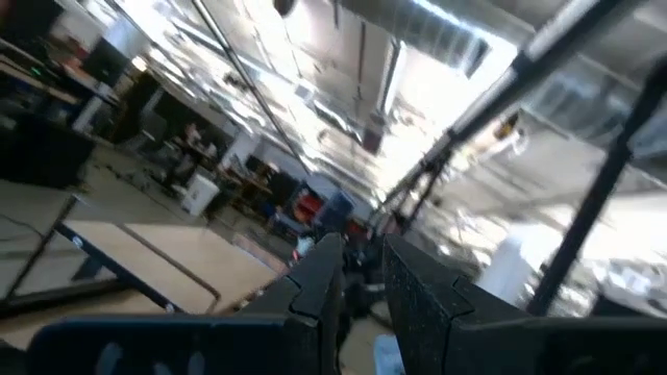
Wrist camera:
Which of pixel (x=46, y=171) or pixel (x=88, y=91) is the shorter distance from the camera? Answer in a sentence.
Between pixel (x=46, y=171) and pixel (x=88, y=91), the one more in the foreground is pixel (x=46, y=171).

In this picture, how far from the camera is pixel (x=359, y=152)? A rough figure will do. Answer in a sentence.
The picture puts pixel (x=359, y=152) at a depth of 5.0m.

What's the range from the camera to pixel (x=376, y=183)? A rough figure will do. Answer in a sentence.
As far as I can tell, pixel (x=376, y=183) is 4.9m from the camera.

